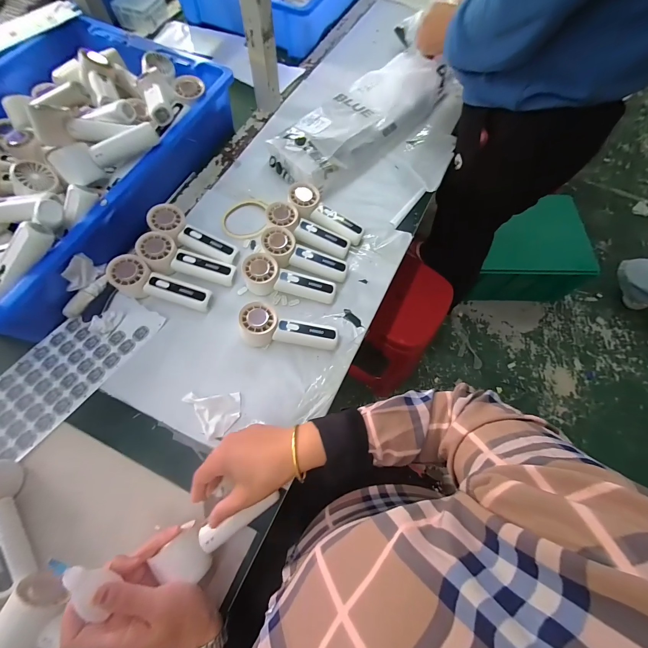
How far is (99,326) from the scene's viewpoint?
469mm

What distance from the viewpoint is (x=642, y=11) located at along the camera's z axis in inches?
15.29

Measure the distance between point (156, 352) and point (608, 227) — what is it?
7.549 feet

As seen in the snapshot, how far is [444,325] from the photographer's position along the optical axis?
1.316 metres

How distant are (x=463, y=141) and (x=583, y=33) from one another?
0.231 meters

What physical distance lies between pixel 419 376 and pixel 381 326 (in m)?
0.383

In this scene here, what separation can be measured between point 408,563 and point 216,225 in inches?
21.45

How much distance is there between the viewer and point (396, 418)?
33.6 centimetres

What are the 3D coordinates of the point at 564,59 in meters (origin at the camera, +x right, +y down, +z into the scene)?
(0.354, -0.390, 0.440)

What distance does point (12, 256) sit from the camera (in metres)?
0.402

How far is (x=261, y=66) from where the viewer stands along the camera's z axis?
0.603 meters

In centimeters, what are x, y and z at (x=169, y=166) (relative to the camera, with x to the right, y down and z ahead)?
(-28.7, -29.4, 55.6)

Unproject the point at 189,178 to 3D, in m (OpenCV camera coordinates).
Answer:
(-0.278, -0.300, 0.617)

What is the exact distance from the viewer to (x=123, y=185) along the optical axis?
477 mm

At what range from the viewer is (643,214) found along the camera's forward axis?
159.2 cm

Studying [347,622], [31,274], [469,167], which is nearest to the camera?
[347,622]

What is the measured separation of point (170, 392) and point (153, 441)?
0.233 ft

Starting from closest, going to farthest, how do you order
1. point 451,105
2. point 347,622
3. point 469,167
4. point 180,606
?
point 347,622
point 180,606
point 469,167
point 451,105

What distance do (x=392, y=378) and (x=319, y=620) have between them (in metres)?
0.885

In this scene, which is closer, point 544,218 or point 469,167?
point 469,167

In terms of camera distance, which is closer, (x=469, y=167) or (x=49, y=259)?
(x=49, y=259)

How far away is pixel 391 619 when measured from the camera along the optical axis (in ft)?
0.575

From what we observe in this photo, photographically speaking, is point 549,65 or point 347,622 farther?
point 549,65
